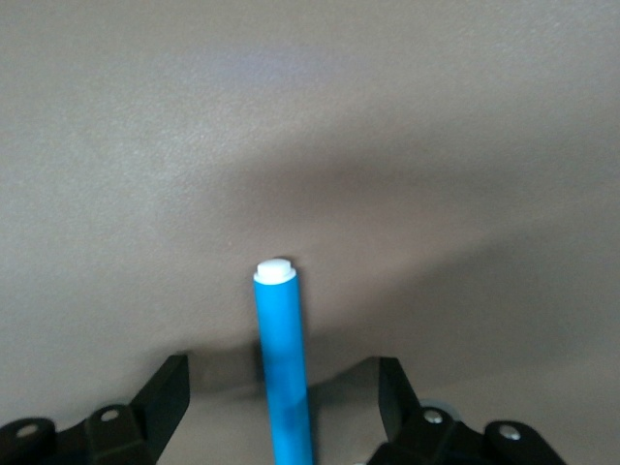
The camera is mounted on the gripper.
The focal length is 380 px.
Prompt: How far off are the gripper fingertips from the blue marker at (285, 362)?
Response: 25mm

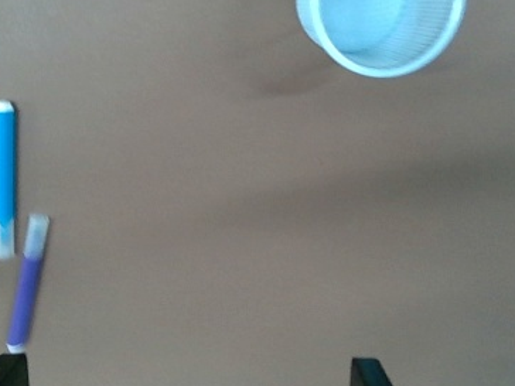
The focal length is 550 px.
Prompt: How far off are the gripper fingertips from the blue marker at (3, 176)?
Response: 335mm

